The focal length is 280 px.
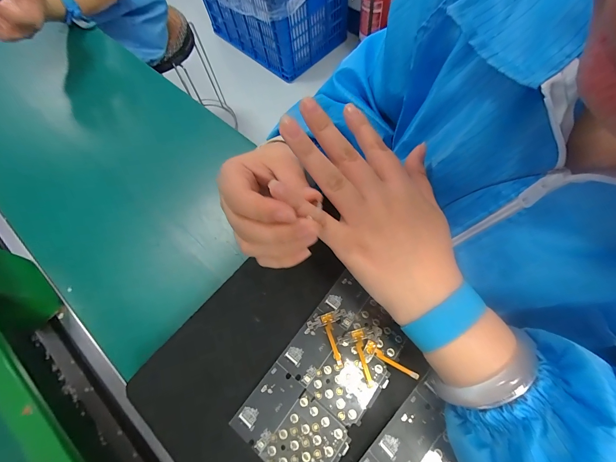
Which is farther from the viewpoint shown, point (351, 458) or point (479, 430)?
point (351, 458)

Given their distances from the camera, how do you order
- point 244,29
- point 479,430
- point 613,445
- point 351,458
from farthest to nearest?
point 244,29 → point 351,458 → point 479,430 → point 613,445

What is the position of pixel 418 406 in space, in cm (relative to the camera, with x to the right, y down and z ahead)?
(8.6, 13.7, 21.8)

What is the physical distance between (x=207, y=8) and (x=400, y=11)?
1720 millimetres

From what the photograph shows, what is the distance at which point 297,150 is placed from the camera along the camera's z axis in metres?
0.167

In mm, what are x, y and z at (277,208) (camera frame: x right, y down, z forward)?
(-17, -13, 160)

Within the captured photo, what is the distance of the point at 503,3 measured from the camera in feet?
0.525

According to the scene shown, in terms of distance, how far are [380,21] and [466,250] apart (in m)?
1.325

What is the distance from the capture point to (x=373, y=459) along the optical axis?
0.206 metres

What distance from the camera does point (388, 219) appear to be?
182 mm

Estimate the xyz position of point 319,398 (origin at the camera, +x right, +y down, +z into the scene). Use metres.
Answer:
(0.010, 0.133, 0.224)

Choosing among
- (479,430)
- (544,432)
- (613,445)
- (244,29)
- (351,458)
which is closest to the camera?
(613,445)

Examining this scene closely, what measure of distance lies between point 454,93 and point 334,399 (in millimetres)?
249

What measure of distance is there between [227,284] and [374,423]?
0.175m

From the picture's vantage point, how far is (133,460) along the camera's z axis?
0.265 meters

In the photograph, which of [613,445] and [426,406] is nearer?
[613,445]

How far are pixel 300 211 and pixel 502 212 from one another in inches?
6.07

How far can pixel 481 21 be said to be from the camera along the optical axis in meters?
0.165

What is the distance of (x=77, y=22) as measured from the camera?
0.525m

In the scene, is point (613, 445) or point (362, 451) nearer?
point (613, 445)

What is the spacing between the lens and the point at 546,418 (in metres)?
0.153

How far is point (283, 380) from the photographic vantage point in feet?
0.760

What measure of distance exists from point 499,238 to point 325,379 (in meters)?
0.174
